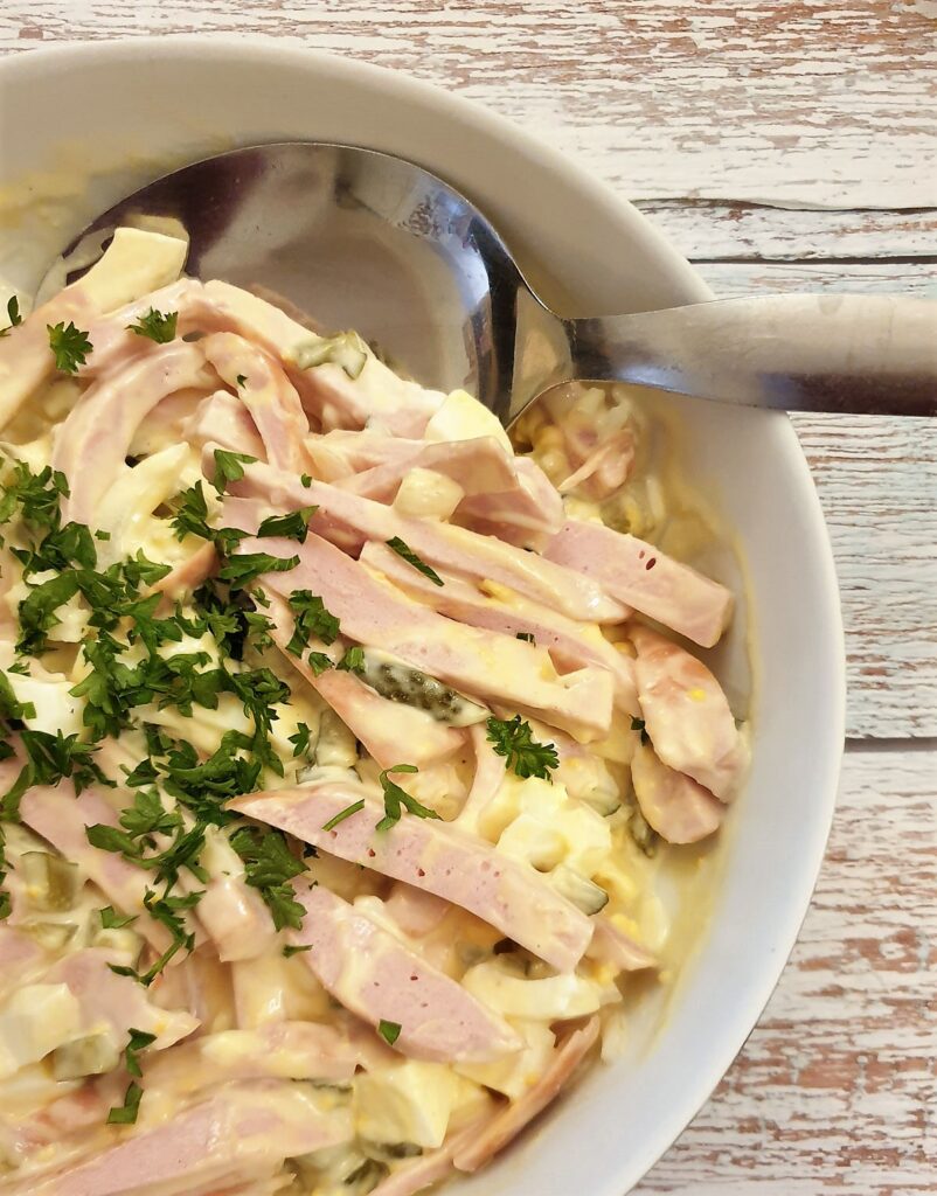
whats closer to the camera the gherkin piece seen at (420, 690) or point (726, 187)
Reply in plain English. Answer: Checking the gherkin piece seen at (420, 690) against point (726, 187), the one with less depth is the gherkin piece seen at (420, 690).
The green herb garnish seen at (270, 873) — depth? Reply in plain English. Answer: In camera coordinates, the green herb garnish seen at (270, 873) has a depth of 239 mm.
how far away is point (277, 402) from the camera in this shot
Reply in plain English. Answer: Judging by eye, point (277, 402) is 254 mm from the camera.
